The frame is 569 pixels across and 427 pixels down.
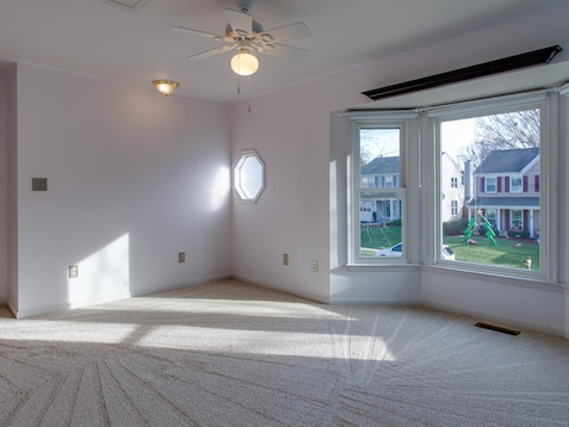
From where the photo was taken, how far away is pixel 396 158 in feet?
13.3

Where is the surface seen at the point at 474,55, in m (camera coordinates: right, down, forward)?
(1.49, -1.26, 3.08)

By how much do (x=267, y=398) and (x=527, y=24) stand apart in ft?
10.3

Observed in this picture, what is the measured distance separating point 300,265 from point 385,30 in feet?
8.29

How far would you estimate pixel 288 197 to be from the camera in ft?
14.5

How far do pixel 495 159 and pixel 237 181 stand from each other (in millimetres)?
2966

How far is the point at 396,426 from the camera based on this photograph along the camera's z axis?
196cm

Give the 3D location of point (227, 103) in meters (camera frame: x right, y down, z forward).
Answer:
(-0.79, -1.50, 5.05)

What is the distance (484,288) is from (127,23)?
3751 millimetres

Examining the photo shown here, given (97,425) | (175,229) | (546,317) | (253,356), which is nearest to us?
(97,425)

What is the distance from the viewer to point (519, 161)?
348 centimetres

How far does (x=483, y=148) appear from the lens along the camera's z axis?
3663mm

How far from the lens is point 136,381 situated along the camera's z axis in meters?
2.31

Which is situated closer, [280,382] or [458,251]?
[280,382]

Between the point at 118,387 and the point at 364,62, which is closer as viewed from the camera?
the point at 118,387

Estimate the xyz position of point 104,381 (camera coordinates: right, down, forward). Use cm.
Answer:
(-113, 105, 229)

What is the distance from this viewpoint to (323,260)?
13.5 feet

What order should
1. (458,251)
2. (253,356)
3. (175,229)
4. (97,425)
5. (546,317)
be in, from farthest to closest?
(175,229)
(458,251)
(546,317)
(253,356)
(97,425)

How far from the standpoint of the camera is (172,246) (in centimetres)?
457

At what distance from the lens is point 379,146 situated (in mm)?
4077

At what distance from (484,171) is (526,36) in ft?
4.00

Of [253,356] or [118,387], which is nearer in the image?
[118,387]

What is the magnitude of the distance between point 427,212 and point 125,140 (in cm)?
333
